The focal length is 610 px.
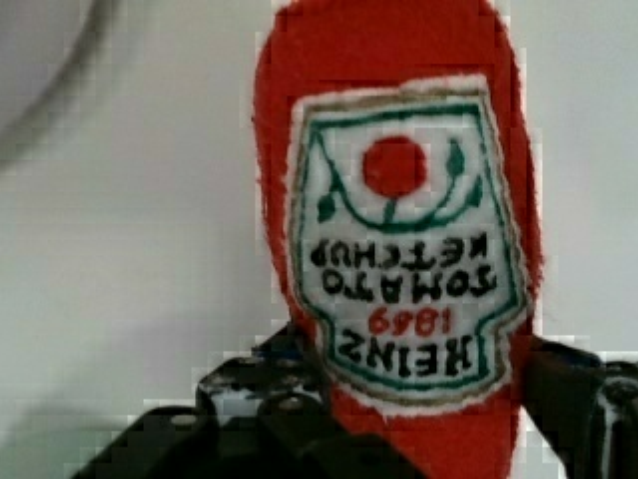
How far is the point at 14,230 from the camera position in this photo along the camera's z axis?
0.253m

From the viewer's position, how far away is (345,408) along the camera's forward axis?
0.454 ft

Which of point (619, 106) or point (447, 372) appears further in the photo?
point (619, 106)

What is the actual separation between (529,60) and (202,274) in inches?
6.45

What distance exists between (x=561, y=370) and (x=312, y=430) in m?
0.063

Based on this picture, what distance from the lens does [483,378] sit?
5.59 inches

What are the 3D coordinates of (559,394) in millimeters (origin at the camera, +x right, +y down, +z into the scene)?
(52, 33, 137)

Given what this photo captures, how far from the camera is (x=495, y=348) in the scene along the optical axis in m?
0.142

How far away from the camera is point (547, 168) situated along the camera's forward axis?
10.13 inches

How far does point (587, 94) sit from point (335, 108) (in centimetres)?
17.4

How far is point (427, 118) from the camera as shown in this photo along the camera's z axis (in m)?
0.130

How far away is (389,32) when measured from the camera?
129 mm

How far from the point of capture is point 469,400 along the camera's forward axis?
0.464 feet

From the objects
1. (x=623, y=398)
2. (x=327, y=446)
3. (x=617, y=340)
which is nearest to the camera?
(x=327, y=446)

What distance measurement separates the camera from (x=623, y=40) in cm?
26.7

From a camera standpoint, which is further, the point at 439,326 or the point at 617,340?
the point at 617,340

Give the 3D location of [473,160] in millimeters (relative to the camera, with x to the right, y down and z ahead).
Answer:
(33, -17, 133)

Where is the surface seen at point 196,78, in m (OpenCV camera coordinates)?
(-0.053, -0.069, 0.261)

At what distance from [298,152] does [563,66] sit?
178 millimetres

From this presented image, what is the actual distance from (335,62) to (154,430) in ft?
0.266

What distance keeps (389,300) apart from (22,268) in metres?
0.180

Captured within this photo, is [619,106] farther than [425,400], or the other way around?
[619,106]

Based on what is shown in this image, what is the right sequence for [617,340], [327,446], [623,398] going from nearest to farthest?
1. [327,446]
2. [623,398]
3. [617,340]
